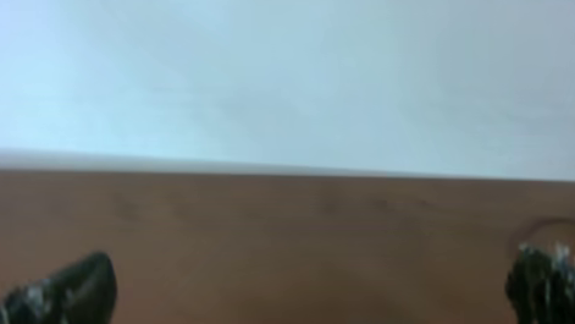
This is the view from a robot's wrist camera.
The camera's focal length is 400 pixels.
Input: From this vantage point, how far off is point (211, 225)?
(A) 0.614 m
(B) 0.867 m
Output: A
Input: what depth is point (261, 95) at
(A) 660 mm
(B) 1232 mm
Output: A
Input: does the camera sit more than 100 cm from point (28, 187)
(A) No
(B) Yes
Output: A
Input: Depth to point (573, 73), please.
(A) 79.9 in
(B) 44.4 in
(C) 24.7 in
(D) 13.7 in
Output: C
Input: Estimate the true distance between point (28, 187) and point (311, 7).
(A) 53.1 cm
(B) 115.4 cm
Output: A
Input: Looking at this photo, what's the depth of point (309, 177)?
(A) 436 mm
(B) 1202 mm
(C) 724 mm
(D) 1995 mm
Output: C
